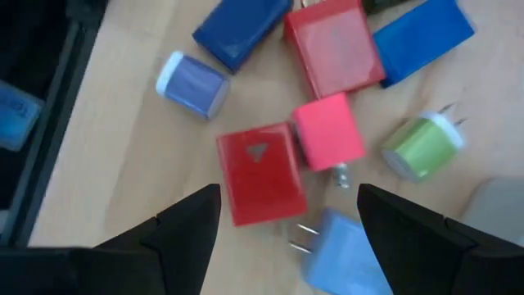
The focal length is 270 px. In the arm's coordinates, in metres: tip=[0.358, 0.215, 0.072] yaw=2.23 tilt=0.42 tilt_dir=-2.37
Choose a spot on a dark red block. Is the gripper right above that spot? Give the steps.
Dark red block: at (259, 170)
Going straight down, the gripper lands at: (285, 186)
Gap right in the image ≈ -0.014 m
Gap up in the image ≈ 0.008 m
Image right, in the arm's axes = (cos(yaw), sin(yaw)) = (cos(2.23), sin(2.23)) = (-0.612, 0.790)
Image up, in the arm's axes = (-sin(yaw), cos(yaw)) = (-0.790, -0.612)
Move = gap right × image right + gap up × image up = -0.014 × (-0.612, 0.790) + 0.008 × (-0.790, -0.612) = (0.002, -0.016) m
Goal = tip + move = (0.358, 0.215) + (0.002, -0.016) = (0.360, 0.199) m
Distance to move = √(0.002² + (-0.016)²) = 0.016 m
Lined up (within 0.02 m)? 0.016 < 0.02, so yes
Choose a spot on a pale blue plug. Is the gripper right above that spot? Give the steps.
Pale blue plug: at (343, 247)
Going straight down, the gripper lands at: (285, 186)
Gap right in the image ≈ 0.031 m
Gap up in the image ≈ -0.033 m
Image right, in the arm's axes = (cos(yaw), sin(yaw)) = (cos(2.23), sin(2.23)) = (-0.612, 0.790)
Image up, in the arm's axes = (-sin(yaw), cos(yaw)) = (-0.790, -0.612)
Move = gap right × image right + gap up × image up = 0.031 × (-0.612, 0.790) + (-0.033) × (-0.790, -0.612) = (0.007, 0.045) m
Goal = tip + move = (0.358, 0.215) + (0.007, 0.045) = (0.365, 0.260) m
Distance to move = √(0.007² + 0.045²) = 0.046 m
Lined up (within 0.02 m)? 0.046 ≥ 0.02, so no
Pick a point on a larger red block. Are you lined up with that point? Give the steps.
Larger red block: at (334, 47)
Going straight down, the gripper lands at: (285, 186)
Gap right in the image ≈ 0.027 m
Gap up in the image ≈ 0.078 m
Image right, in the arm's axes = (cos(yaw), sin(yaw)) = (cos(2.23), sin(2.23)) = (-0.612, 0.790)
Image up, in the arm's axes = (-sin(yaw), cos(yaw)) = (-0.790, -0.612)
Move = gap right × image right + gap up × image up = 0.027 × (-0.612, 0.790) + 0.078 × (-0.790, -0.612) = (-0.078, -0.026) m
Goal = tip + move = (0.358, 0.215) + (-0.078, -0.026) = (0.280, 0.189) m
Distance to move = √((-0.078)² + (-0.026)²) = 0.082 m
Lined up (within 0.02 m)? 0.082 ≥ 0.02, so no
